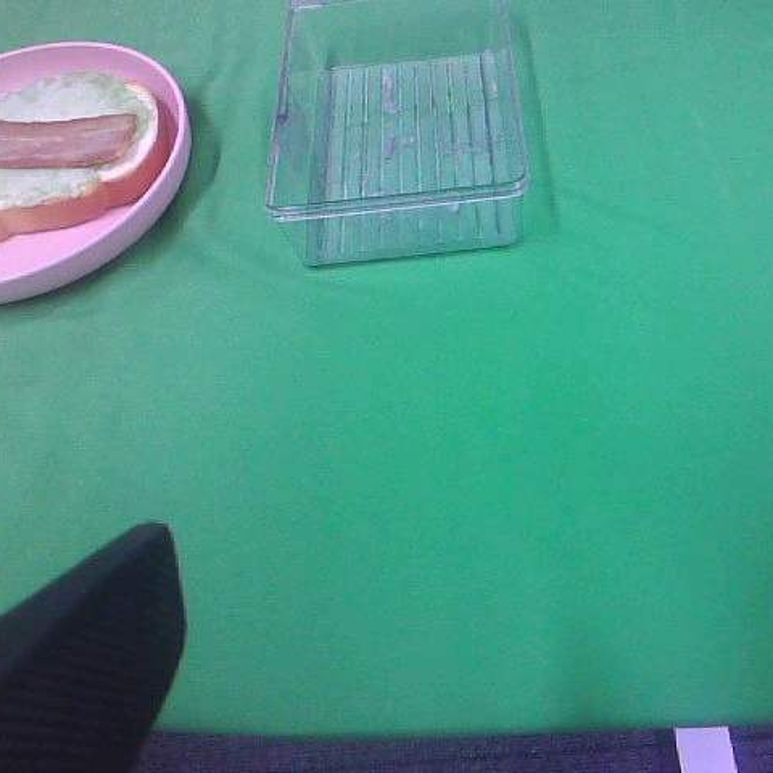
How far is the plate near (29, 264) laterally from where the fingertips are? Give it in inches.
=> Something like 9.3in left.
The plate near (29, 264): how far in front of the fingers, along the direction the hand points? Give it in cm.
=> 33.9cm in the pointing direction.
